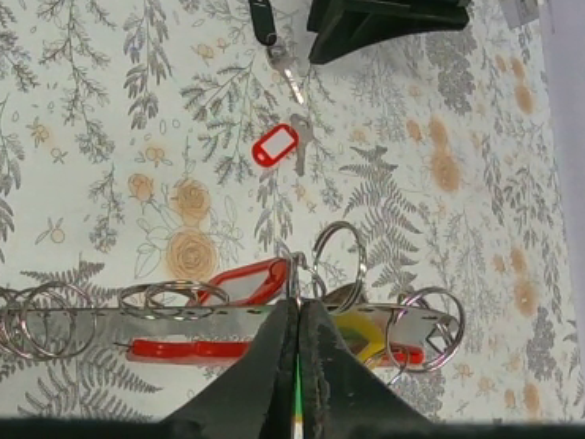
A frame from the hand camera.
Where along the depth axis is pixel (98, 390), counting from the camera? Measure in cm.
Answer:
36.3cm from the camera.
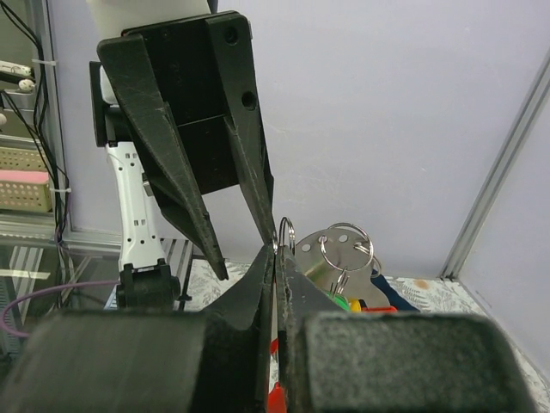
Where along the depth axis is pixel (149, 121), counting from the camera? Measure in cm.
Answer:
16.0cm from the camera.
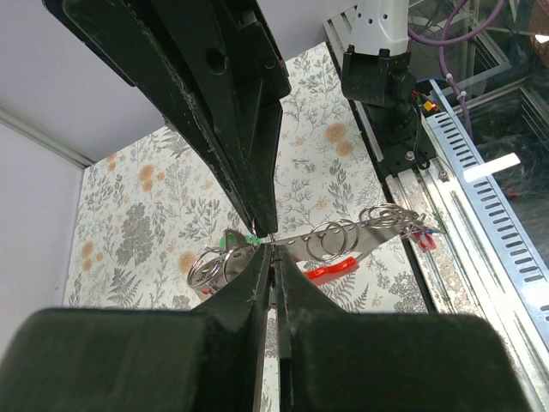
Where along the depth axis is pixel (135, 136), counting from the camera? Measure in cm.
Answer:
89.6cm from the camera.
